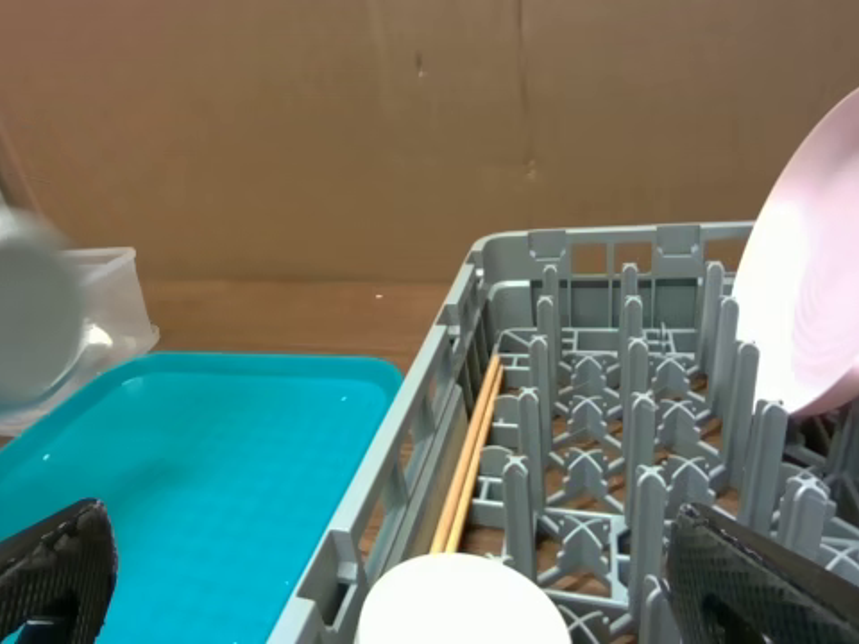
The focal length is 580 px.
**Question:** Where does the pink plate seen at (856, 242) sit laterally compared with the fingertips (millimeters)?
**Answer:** 246 millimeters right

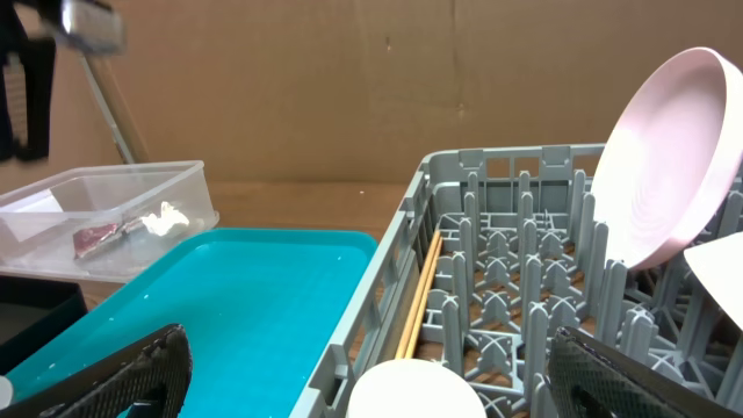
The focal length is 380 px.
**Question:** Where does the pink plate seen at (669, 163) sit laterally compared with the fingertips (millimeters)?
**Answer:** 245 millimeters right

